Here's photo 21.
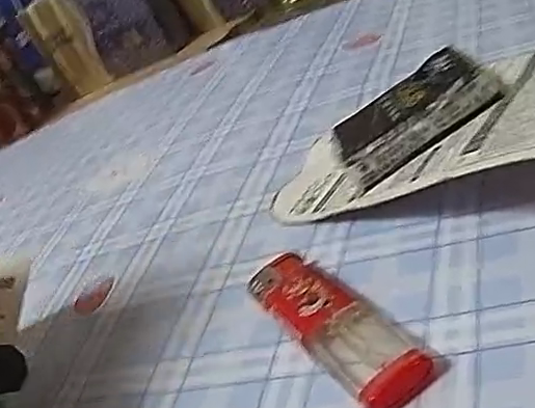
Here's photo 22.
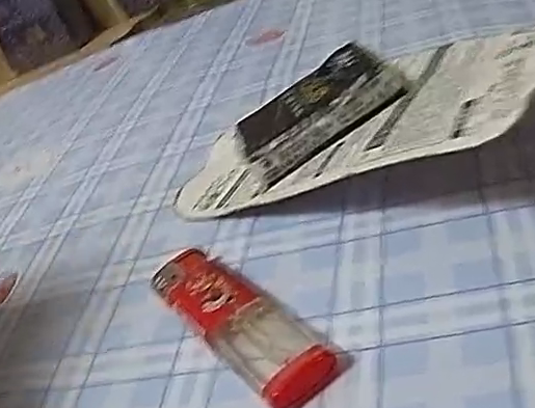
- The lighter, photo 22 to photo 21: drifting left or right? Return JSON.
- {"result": "right"}
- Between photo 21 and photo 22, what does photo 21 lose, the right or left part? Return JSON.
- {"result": "right"}
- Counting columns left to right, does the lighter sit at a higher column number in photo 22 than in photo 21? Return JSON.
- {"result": "no"}
